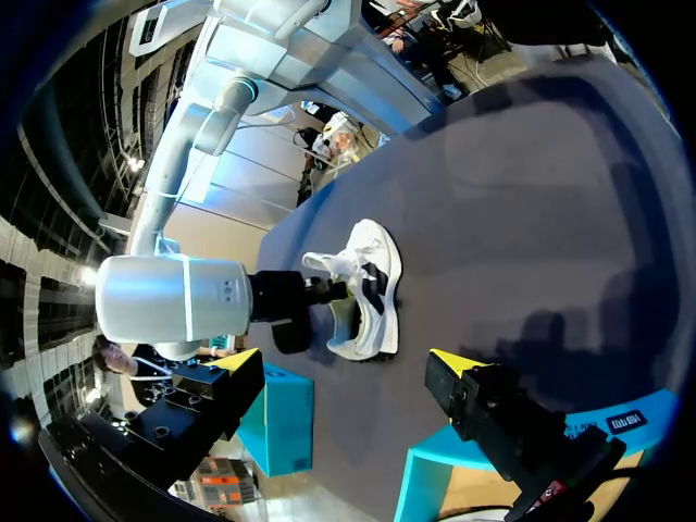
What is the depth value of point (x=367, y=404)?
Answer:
41.7 centimeters
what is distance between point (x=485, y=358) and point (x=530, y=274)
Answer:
13.8 centimeters
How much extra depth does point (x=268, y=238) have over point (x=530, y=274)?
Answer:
91.7 centimeters
